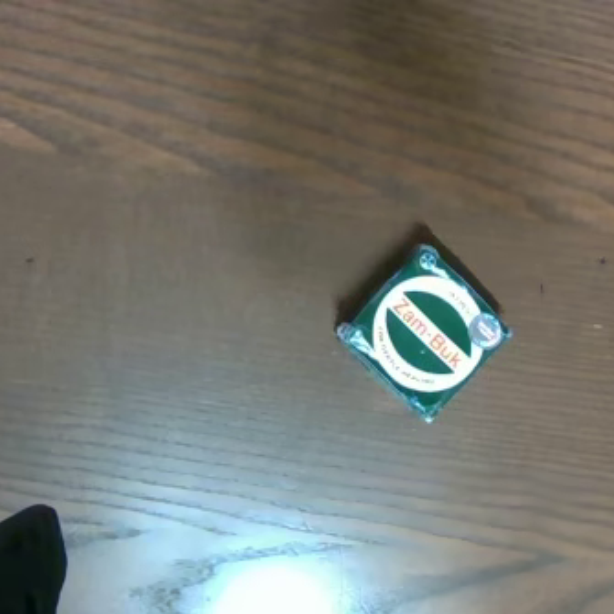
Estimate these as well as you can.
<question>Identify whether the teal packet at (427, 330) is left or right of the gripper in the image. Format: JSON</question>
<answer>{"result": "right"}</answer>
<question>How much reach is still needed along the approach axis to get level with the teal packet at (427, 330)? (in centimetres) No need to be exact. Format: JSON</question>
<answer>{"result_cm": 19}</answer>
